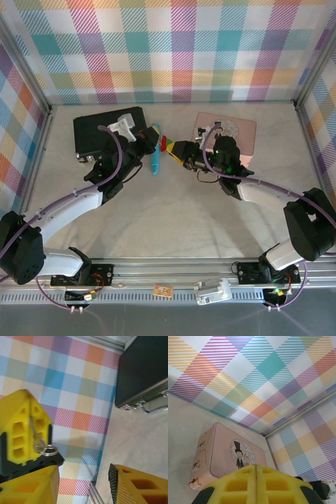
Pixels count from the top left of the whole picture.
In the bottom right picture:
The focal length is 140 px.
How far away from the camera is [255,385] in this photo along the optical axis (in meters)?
0.573

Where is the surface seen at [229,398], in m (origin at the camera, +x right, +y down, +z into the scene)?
(-0.097, -0.091, 0.587)

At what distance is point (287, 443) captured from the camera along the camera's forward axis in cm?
81.7

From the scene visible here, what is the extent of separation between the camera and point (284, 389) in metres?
0.639

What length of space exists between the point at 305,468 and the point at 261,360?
0.571 m

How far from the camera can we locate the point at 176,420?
422 mm

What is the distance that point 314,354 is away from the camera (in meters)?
0.526

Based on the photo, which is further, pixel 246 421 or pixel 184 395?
pixel 246 421

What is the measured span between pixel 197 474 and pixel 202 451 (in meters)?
0.071

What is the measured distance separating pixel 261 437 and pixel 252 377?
40.0cm

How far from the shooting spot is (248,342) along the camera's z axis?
430 mm

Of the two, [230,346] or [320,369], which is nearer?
[230,346]

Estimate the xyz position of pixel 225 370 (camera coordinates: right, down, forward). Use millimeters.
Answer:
(-91, -175, 484)

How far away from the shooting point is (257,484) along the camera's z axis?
0.064 metres

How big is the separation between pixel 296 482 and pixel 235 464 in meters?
0.340

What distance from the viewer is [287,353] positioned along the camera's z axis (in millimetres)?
494

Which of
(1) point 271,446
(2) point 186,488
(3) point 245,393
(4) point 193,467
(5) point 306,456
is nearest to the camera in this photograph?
(2) point 186,488
